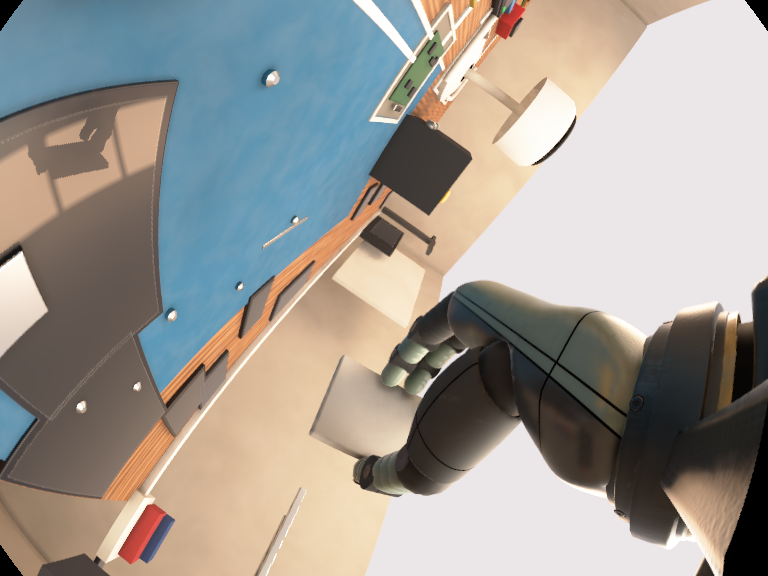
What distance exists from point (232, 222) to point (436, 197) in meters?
0.625

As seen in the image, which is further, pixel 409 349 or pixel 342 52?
pixel 342 52

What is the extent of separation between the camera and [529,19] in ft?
4.103

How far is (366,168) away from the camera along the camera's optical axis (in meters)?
0.721

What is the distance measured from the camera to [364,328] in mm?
1716

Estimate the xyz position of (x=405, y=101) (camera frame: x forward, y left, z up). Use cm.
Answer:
(55.2, -5.1, 43.9)

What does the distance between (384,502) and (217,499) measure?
727mm

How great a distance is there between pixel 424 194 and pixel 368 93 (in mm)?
443

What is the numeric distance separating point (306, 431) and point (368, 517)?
488 millimetres

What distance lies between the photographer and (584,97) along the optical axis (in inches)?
57.92

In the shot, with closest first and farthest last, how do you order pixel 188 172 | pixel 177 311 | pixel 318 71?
pixel 188 172 < pixel 318 71 < pixel 177 311

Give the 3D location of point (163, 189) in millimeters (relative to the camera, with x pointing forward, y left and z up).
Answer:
(151, 163, 73)

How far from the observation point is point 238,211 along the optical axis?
28.1 cm

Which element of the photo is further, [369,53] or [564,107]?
[564,107]

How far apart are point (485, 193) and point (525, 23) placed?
1.604 metres

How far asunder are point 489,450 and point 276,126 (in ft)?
1.009

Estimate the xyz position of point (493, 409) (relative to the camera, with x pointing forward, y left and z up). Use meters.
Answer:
(0.079, -0.035, -0.039)

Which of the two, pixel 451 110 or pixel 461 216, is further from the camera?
pixel 461 216

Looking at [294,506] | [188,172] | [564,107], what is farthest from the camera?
[564,107]

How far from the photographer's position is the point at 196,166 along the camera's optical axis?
0.171 meters

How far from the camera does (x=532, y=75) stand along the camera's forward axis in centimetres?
153.5

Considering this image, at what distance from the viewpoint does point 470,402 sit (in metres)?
0.082

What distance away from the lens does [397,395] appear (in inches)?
8.52
